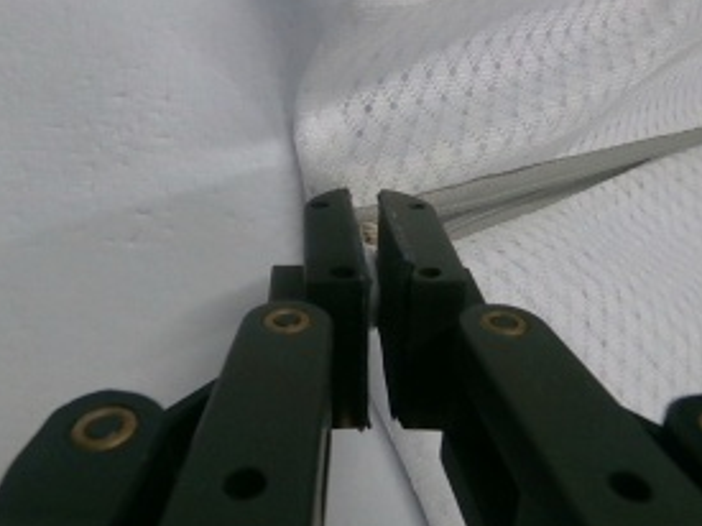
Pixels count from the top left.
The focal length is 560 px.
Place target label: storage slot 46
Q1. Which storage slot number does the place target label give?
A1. The label gives storage slot 46.

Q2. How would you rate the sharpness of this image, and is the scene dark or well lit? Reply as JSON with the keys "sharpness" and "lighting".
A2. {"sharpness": "slightly soft", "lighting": "well lit"}

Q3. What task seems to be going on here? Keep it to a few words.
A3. Working a zipper on white fabric

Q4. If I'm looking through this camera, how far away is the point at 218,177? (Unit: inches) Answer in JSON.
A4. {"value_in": 4.9}

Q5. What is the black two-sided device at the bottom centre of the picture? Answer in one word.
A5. Gripper

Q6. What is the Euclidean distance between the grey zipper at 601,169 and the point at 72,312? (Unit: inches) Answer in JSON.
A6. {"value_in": 6.5}

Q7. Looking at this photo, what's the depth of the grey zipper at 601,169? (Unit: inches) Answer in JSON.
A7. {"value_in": 7.4}

